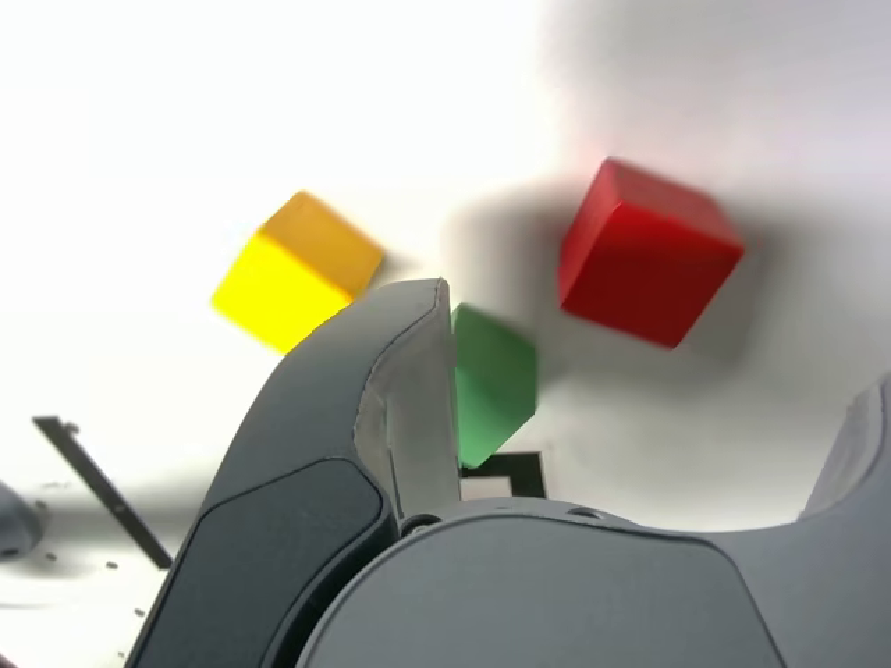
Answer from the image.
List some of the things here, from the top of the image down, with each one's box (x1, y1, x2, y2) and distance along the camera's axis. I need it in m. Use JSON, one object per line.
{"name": "red cube", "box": [558, 159, 745, 348], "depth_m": 0.158}
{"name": "yellow cube", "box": [212, 192, 383, 353], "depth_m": 0.180}
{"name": "green cube", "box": [452, 305, 537, 468], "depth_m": 0.203}

